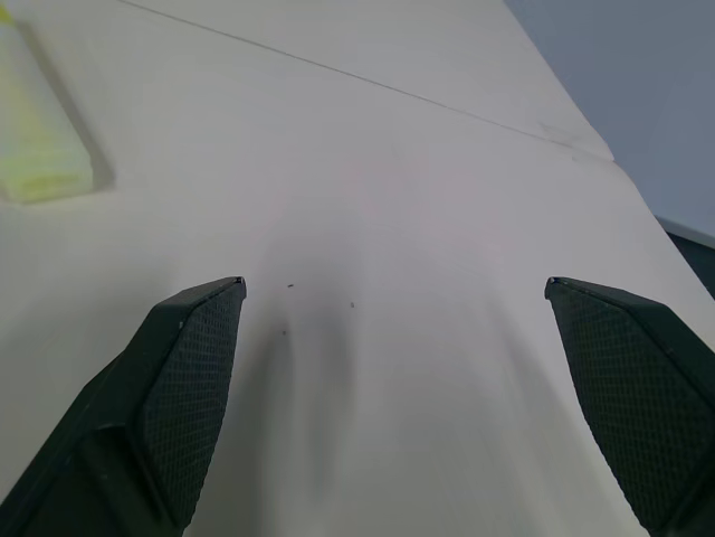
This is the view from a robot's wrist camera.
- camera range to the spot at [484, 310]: 17.3 cm.
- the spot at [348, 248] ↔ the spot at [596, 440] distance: 10.5 cm.
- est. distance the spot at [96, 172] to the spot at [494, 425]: 15.0 cm.
